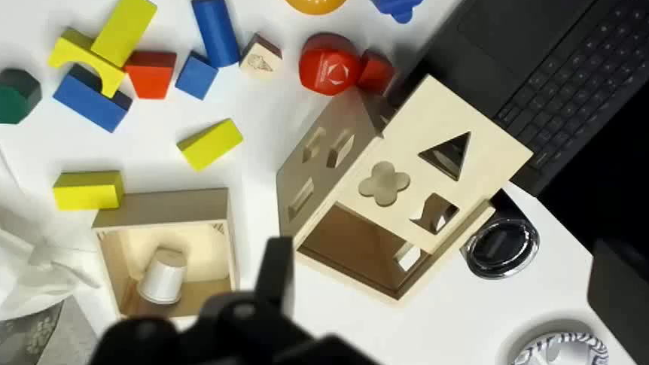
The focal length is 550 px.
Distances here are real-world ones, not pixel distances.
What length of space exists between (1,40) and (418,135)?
1.259 ft

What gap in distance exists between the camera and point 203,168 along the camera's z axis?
22.46 inches

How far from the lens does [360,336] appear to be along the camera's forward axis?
0.760 meters

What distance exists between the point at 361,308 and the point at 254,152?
10.77 inches

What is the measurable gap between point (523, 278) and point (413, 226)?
313 millimetres

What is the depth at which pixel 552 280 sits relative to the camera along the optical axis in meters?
0.741

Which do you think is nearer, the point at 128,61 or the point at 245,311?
the point at 245,311

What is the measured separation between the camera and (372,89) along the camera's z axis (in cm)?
53.8

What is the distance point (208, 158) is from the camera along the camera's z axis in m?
0.570

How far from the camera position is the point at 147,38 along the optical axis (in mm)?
522

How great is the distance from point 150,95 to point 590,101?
1.493 feet

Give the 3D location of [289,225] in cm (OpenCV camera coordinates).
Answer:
(-3.1, 3.8, 49.3)

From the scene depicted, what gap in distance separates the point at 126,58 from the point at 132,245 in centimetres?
22.6

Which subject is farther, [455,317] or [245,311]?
[455,317]

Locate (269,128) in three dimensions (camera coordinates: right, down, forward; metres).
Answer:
(-0.057, -0.056, 0.579)

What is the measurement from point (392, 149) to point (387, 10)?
0.130 meters

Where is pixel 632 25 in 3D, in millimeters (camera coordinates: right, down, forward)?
(310, -158, 553)

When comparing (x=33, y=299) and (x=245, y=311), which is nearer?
(x=245, y=311)

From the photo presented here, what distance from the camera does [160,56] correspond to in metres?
0.523

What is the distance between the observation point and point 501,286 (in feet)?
2.421

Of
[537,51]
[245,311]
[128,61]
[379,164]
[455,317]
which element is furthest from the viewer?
[455,317]

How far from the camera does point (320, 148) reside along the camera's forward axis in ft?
1.732

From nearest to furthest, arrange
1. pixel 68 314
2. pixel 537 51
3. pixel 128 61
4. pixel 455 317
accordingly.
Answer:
1. pixel 128 61
2. pixel 537 51
3. pixel 68 314
4. pixel 455 317
